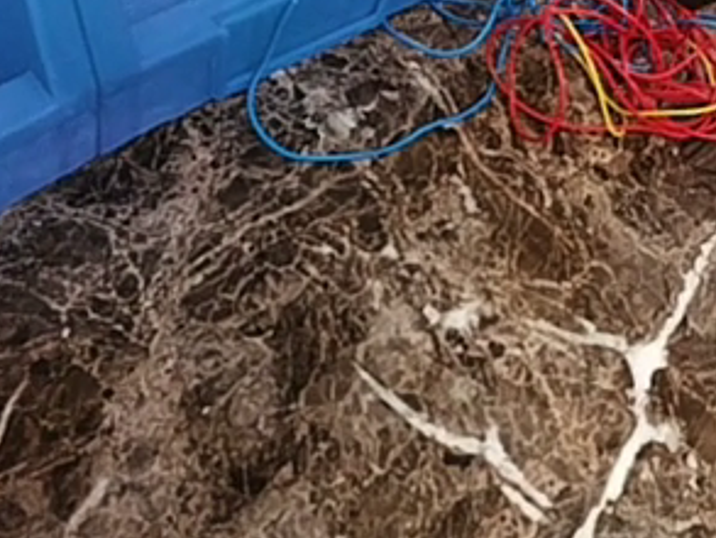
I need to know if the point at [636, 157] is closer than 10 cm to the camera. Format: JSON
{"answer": false}
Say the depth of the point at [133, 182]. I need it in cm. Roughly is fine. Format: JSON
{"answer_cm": 26}
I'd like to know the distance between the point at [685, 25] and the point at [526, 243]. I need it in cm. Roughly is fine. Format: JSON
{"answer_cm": 16}
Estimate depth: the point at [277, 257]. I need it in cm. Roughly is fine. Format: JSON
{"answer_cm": 26}
